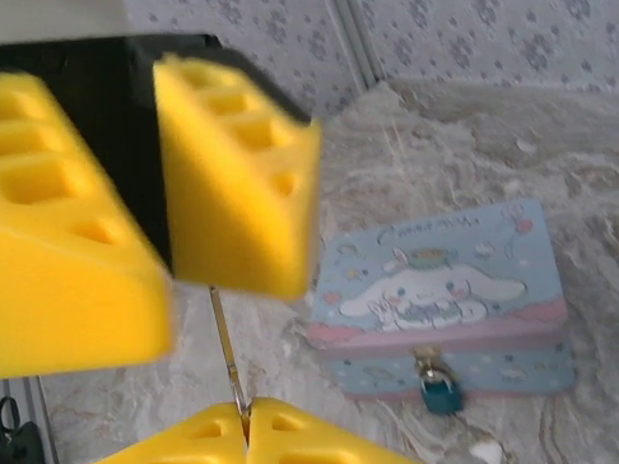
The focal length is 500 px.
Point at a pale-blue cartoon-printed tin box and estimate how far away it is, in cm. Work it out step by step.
Location: (457, 288)
Endpoints: (311, 322), (562, 293)
Size in the image = √((562 − 311)² + (322 − 293)²) = 253 px
Real size ≈ 16.8 cm
Depth = focal length × real size / size in the image = 500 × 16.8 / 253 = 33.2 cm
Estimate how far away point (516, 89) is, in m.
0.613
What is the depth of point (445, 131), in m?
0.620
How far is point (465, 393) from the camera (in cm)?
35.8
